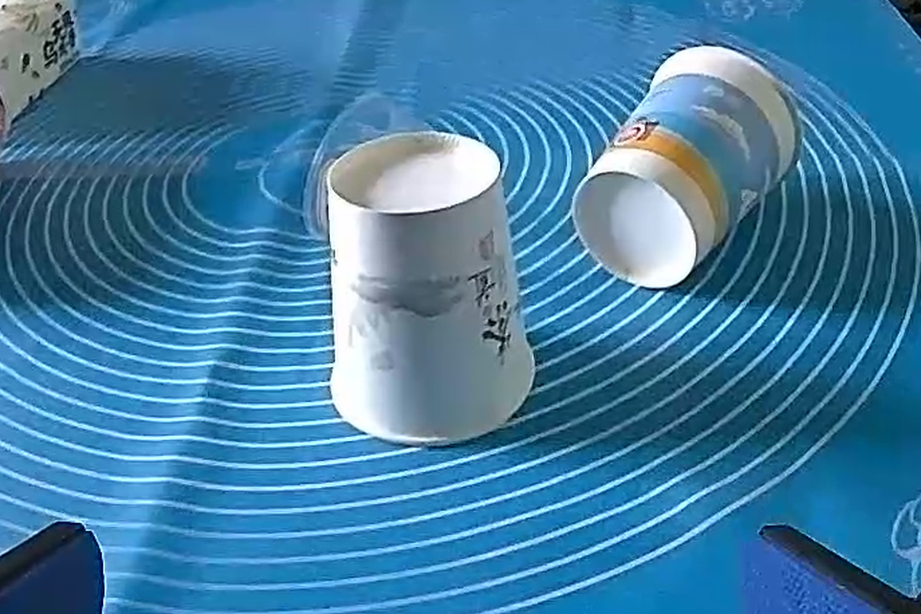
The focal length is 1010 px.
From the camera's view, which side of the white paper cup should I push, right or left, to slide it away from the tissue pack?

left

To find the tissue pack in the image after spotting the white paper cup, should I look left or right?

left

